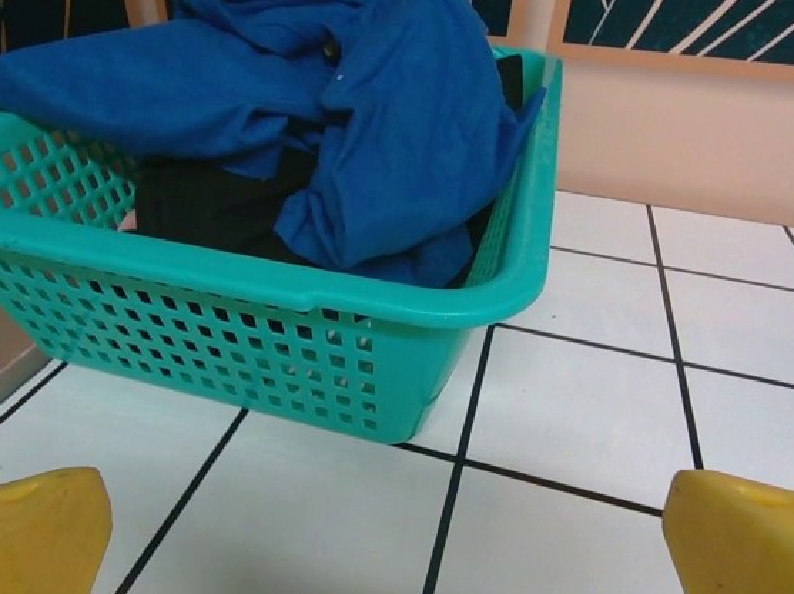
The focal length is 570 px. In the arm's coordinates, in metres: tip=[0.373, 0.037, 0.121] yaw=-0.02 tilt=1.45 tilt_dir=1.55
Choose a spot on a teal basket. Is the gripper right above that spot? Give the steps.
Teal basket: at (210, 311)
Spot straight below the gripper: below the image
Gap right in the image ~ -0.059 m
Gap up in the image ~ 0.103 m
Image right, in the arm's axes = (cos(yaw), sin(yaw)) = (cos(-0.02), sin(-0.02)) = (1.000, -0.020)
Image up, in the arm's axes = (-sin(yaw), cos(yaw)) = (0.020, 1.000)
Move = gap right * image right + gap up * image up = -0.059 * (1.000, -0.020) + 0.103 * (0.020, 1.000) = (-0.057, 0.104) m
Target = tip + move = (0.373, 0.037) + (-0.057, 0.104) = (0.316, 0.141) m
Length of the move = sqrt((-0.057)**2 + 0.104**2) = 0.119 m
Lined up (within 0.02 m)? 0.119 >= 0.02, so no
